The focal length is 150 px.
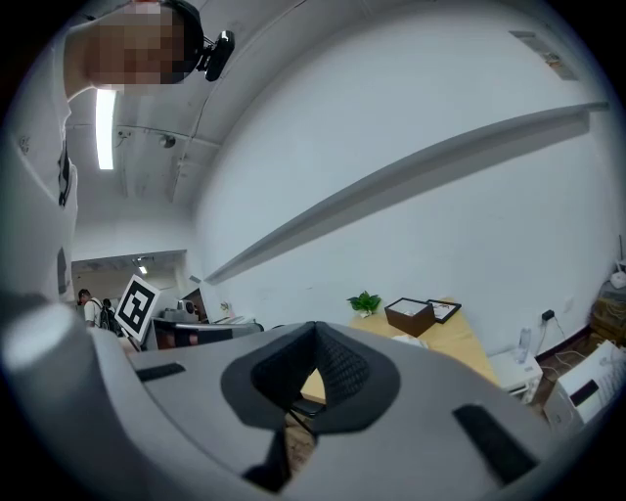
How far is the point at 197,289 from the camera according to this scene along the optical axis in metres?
2.73

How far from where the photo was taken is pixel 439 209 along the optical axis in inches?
24.99

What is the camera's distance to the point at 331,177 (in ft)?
2.61

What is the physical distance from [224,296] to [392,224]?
2.56 meters

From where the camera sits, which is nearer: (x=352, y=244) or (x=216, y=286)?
(x=352, y=244)

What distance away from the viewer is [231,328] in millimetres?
145

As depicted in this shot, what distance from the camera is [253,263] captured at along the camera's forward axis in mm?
1557

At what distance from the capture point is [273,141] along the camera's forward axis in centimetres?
103.7

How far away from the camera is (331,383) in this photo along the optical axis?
76 millimetres

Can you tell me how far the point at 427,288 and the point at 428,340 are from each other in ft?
1.16

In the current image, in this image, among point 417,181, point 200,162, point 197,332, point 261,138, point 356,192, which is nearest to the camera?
point 197,332

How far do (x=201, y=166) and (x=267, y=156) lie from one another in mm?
1755

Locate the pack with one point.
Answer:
(409, 341)

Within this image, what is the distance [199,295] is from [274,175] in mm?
3224

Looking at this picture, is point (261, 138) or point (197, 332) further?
point (261, 138)

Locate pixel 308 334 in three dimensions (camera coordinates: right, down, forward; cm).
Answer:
(-0.5, 6.1, 9.8)

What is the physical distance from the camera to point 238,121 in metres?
1.37

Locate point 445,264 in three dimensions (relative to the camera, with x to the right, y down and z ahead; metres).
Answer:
(0.698, 0.078, 0.641)
